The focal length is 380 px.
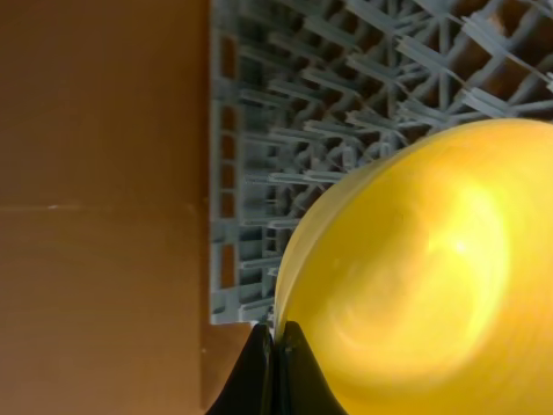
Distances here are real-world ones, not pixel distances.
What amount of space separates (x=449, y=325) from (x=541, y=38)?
28.8 cm

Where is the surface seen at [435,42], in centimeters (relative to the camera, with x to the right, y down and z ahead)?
(15.9, -16.5, 37.2)

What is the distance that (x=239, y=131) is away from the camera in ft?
1.675

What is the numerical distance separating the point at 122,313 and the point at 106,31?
1.448 ft

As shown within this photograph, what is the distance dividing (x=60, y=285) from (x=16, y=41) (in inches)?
13.38

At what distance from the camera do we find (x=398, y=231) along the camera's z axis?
14.6cm

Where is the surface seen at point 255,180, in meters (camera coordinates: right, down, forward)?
(-0.029, -0.038, 0.526)

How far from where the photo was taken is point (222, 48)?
0.502 metres

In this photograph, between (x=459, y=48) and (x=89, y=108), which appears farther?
(x=89, y=108)

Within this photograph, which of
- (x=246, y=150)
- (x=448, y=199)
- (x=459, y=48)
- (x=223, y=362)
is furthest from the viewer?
(x=223, y=362)

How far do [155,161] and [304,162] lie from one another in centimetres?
28.1

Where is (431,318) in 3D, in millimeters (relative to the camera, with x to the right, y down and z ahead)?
(64, 46, 153)

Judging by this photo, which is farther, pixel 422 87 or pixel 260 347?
pixel 422 87

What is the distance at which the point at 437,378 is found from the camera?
0.498ft

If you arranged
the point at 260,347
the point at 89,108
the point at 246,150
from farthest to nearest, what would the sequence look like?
the point at 89,108
the point at 246,150
the point at 260,347

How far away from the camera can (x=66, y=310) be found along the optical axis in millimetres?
546

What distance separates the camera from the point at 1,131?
19.42 inches

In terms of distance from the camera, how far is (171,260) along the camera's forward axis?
0.656 m

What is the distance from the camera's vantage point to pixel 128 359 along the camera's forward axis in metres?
0.605

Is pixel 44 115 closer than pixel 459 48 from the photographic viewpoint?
No

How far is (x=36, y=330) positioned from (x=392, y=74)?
1.855ft

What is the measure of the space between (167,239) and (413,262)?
55.7 cm

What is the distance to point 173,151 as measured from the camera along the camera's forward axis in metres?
0.657
